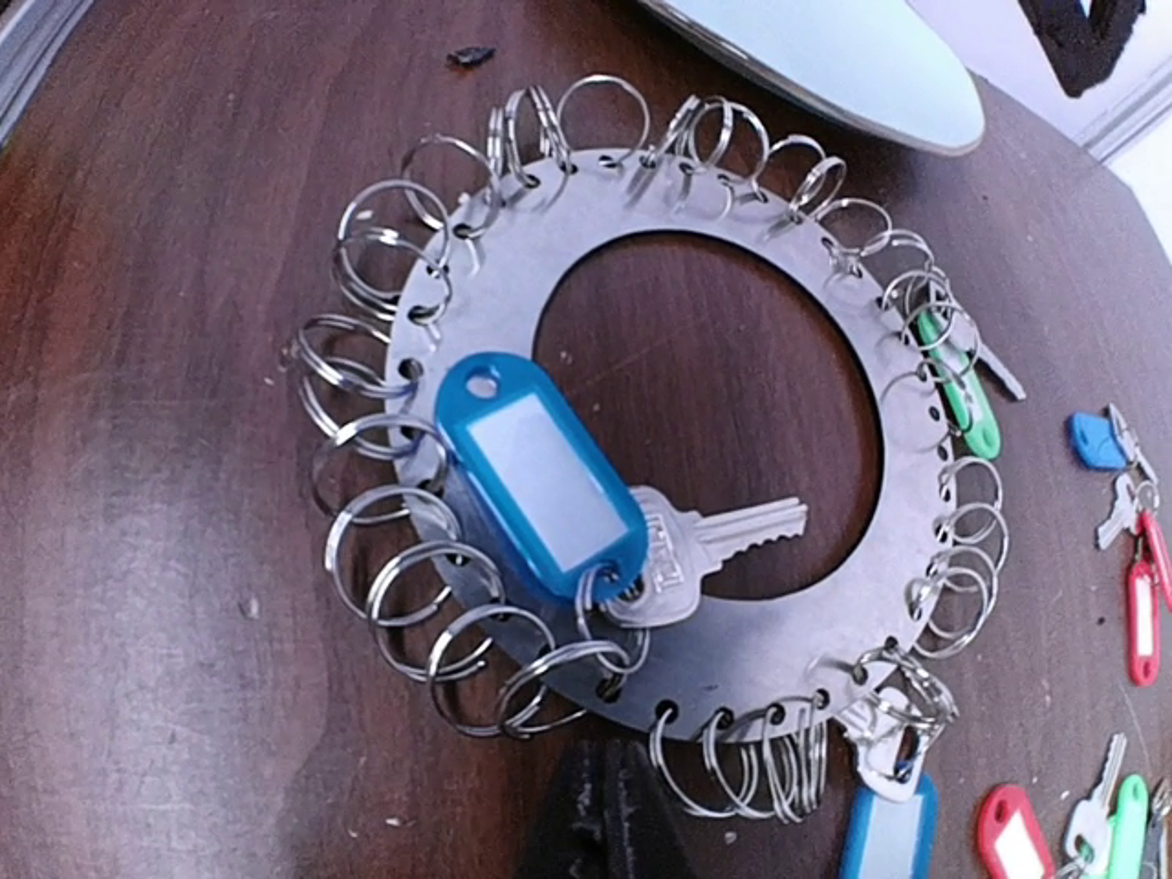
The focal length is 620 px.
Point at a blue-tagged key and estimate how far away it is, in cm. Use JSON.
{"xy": [559, 502], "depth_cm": 10.1}
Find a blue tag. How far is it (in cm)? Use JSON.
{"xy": [1092, 434], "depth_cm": 18.6}
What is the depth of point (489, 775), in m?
0.09
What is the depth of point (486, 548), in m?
0.10
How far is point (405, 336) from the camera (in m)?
0.11
